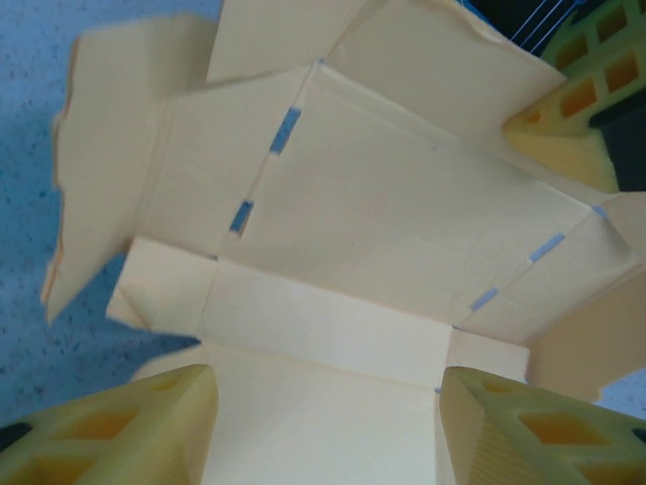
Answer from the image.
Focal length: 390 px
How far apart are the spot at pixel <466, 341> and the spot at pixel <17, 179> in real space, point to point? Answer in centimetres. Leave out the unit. 27.2
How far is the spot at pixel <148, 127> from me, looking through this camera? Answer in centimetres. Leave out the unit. 12.2
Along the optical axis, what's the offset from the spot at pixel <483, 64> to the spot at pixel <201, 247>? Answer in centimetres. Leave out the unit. 5.9
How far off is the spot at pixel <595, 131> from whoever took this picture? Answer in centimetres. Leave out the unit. 10.8
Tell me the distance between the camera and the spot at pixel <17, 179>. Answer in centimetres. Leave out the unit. 21.2
